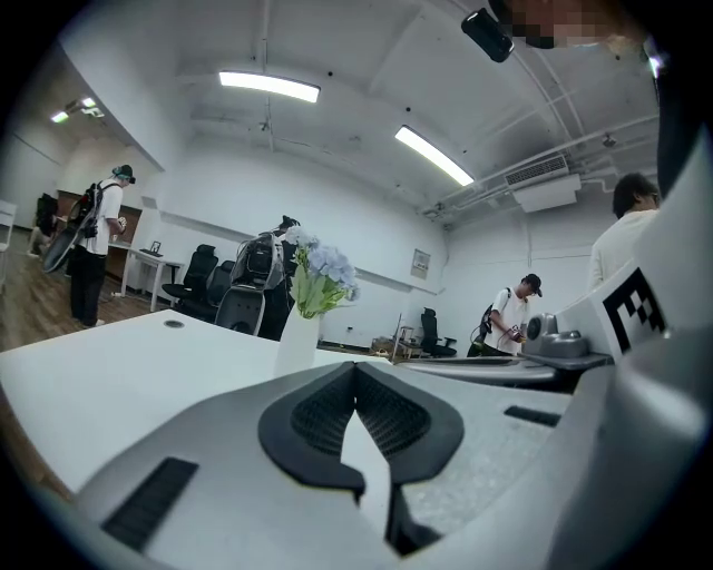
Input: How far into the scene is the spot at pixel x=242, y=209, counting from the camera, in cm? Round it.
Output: Maybe 229 cm.
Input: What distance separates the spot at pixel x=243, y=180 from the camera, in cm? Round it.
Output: Somewhere near 225 cm.
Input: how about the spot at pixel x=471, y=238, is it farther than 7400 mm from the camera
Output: No.
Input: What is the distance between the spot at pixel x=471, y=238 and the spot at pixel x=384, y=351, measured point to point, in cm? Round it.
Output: approx 282 cm
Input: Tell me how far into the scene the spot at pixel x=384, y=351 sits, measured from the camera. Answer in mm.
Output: It's about 2790 mm away.
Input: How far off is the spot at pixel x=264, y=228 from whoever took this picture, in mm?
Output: 2428 mm.
